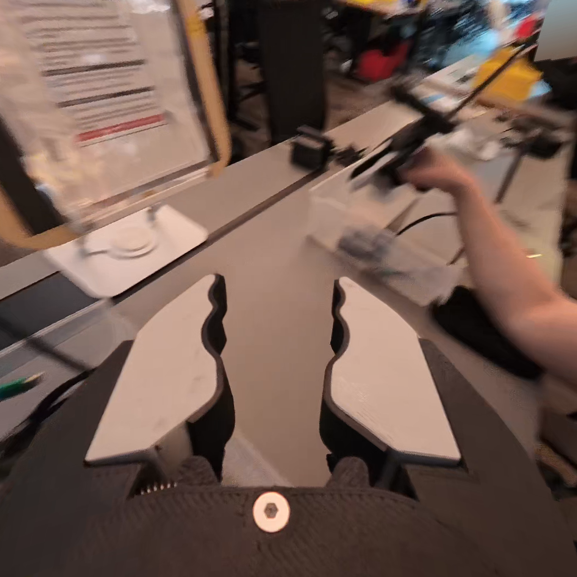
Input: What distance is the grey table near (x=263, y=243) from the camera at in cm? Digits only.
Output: 59.6
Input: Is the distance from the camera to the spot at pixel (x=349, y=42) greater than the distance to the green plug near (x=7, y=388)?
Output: yes
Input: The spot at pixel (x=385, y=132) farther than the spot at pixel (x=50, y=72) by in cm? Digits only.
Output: 83.9
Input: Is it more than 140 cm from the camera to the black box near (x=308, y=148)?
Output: no
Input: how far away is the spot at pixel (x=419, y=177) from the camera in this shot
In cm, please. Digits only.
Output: 53.2
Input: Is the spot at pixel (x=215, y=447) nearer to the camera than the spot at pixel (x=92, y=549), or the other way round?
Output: spot at pixel (x=92, y=549)
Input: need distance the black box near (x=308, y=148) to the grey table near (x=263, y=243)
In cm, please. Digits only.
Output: 34.5
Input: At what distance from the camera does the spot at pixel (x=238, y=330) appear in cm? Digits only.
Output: 45.1
